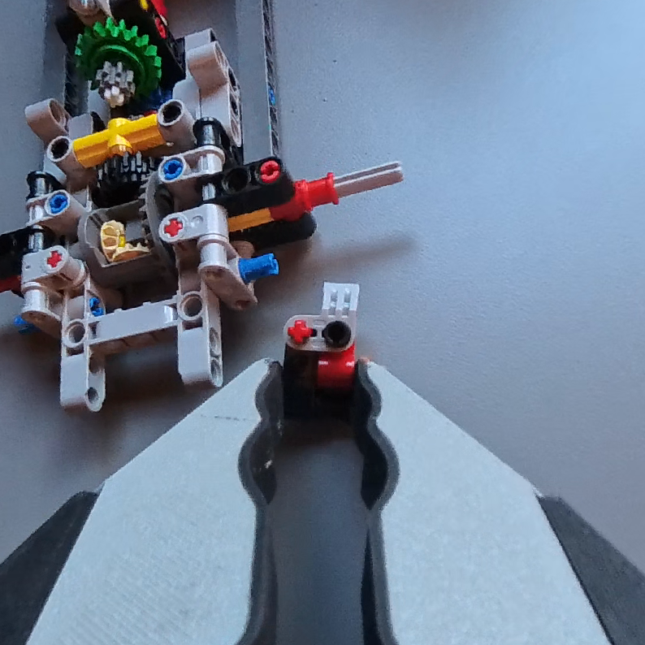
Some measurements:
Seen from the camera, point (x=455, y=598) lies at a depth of 2.9 inches.
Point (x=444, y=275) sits 6.3 inches from the camera.
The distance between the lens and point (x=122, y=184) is 6.8 inches.
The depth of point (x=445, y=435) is 4.2 inches.
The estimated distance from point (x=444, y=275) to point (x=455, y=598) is 3.8 inches.
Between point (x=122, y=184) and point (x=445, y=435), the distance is 4.3 inches.
